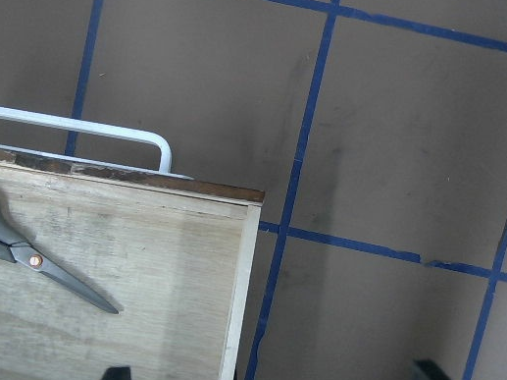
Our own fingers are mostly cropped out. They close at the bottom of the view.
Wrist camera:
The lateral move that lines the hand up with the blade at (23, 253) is 0.188 metres left.
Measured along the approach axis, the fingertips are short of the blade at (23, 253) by 0.215 metres.
